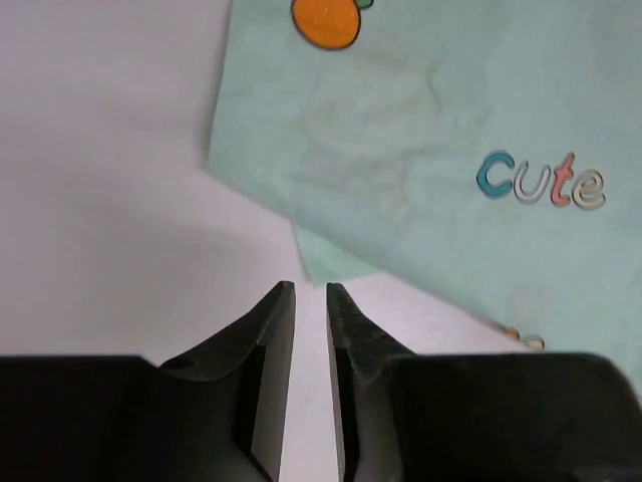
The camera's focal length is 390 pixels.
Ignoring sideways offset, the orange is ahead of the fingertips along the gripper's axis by 127 mm.
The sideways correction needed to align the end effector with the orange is 8 mm to the right.
